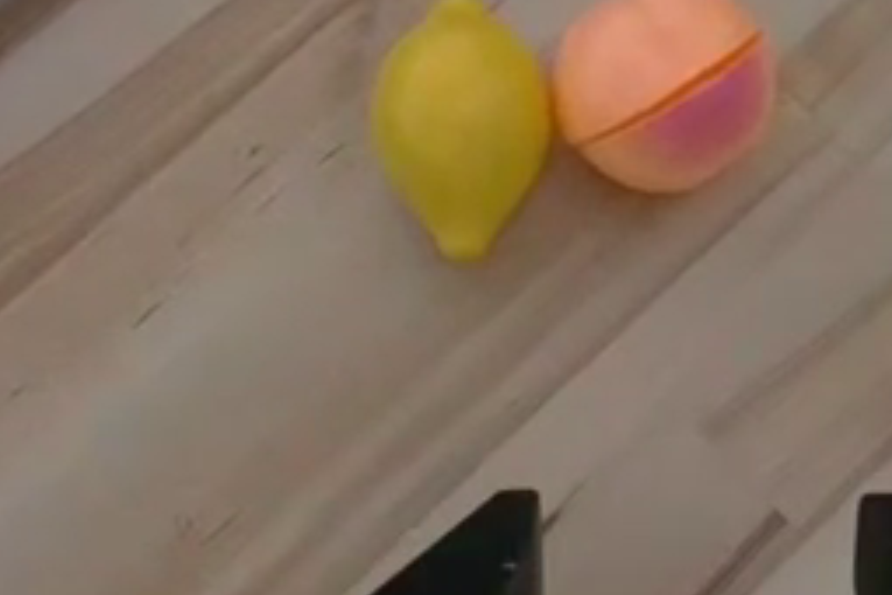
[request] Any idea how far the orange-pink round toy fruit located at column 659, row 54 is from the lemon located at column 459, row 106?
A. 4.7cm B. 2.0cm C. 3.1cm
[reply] A
